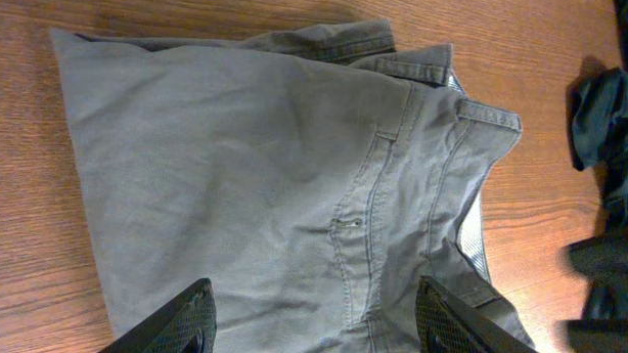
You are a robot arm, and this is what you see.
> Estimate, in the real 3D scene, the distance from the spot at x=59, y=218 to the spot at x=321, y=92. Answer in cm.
Somewhere around 16.8 cm.
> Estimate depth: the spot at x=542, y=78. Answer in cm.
I'd say 38.7 cm.
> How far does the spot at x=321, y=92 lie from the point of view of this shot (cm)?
I'd estimate 21.1 cm.
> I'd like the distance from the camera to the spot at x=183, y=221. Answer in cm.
I'd say 18.4 cm.
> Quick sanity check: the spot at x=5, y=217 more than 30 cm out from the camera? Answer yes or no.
No.
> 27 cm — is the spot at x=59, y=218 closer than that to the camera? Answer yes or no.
Yes.
